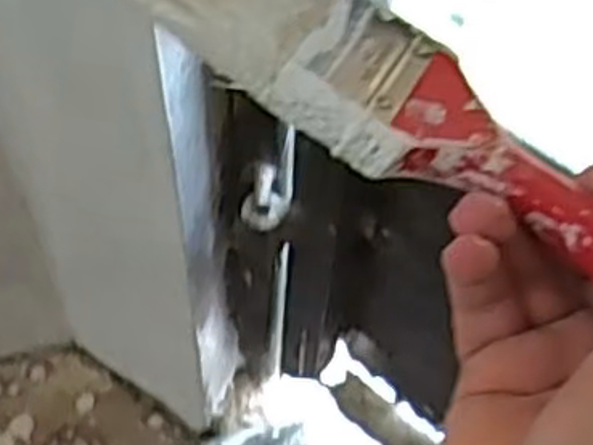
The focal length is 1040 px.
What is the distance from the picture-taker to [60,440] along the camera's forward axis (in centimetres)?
79.6

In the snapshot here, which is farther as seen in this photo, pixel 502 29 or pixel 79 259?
pixel 502 29

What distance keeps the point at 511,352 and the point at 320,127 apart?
0.089 metres

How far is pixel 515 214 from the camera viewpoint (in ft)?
0.938

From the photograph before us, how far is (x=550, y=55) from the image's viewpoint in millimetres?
1242

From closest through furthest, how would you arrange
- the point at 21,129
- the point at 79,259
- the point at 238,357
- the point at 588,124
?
1. the point at 21,129
2. the point at 79,259
3. the point at 238,357
4. the point at 588,124

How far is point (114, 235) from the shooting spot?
2.106ft

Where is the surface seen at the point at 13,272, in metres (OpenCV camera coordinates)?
(-0.199, 0.035, 0.731)

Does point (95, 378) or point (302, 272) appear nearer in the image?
point (302, 272)

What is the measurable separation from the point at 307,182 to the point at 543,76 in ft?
2.459

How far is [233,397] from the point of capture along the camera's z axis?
2.697 feet

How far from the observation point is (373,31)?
0.954 feet

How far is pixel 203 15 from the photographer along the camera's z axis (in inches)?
10.76

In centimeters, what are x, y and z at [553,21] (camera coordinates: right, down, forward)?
(30.9, -24.2, 124.4)

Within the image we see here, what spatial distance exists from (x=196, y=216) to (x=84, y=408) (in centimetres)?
32.9

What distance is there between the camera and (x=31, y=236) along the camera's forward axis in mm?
695

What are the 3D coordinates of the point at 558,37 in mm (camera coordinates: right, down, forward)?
(315, -222, 1244)

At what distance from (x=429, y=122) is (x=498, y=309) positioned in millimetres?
60

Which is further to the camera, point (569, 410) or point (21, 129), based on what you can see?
point (21, 129)

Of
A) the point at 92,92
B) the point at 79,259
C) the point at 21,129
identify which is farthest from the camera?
the point at 79,259

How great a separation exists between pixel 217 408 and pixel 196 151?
333 mm

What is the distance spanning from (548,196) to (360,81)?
0.061 m

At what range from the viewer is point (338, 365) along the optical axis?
0.781 metres
